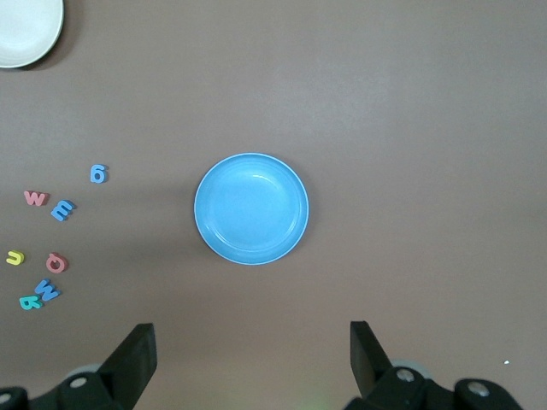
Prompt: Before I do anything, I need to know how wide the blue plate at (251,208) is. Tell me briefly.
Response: Roughly 19.8 cm.

